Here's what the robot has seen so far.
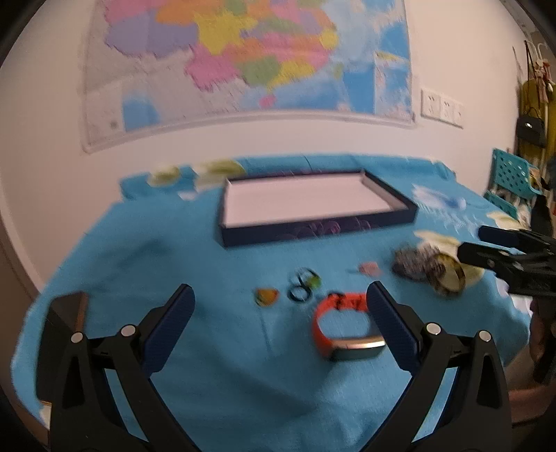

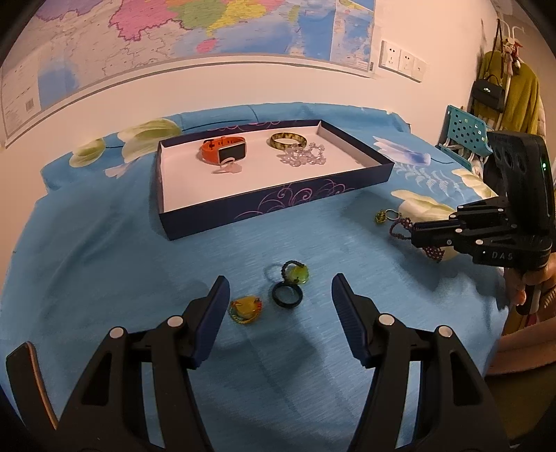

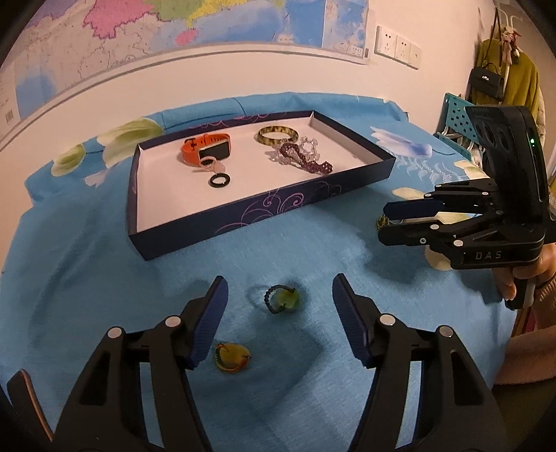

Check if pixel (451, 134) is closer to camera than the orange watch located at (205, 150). nope
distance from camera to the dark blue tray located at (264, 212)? approx. 18.2 cm
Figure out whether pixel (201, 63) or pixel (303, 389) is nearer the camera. pixel (303, 389)
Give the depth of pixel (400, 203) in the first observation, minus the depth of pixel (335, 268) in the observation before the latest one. 16.1 cm
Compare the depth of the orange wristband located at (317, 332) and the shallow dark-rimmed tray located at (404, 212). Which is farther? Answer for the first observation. the shallow dark-rimmed tray
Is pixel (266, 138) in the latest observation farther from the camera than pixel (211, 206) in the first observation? nope
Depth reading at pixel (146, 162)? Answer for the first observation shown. approx. 43.5 cm
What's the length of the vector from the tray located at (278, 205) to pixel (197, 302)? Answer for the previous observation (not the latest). approx. 13.7 cm
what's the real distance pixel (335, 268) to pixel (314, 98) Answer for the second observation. approx. 42.4 cm
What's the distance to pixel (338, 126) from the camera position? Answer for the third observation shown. approx. 30.6 cm
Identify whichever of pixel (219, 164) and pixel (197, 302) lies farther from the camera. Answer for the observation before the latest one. pixel (219, 164)
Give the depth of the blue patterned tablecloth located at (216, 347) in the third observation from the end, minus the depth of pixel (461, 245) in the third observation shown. 4.4 cm
